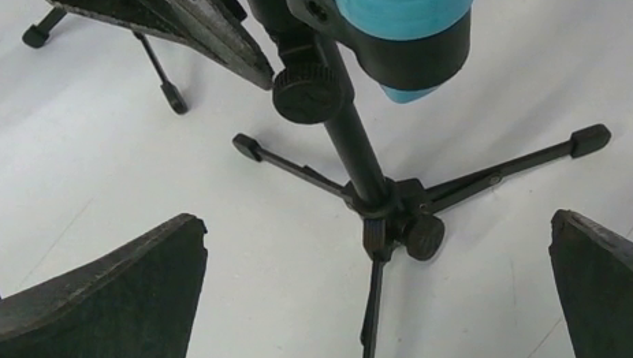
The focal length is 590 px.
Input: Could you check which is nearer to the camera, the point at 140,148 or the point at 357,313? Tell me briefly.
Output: It looks like the point at 357,313 is nearer.
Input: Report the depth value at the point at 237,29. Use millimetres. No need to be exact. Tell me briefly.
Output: Close to 145 mm.
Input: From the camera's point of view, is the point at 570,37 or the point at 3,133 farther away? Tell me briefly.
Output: The point at 3,133 is more distant.
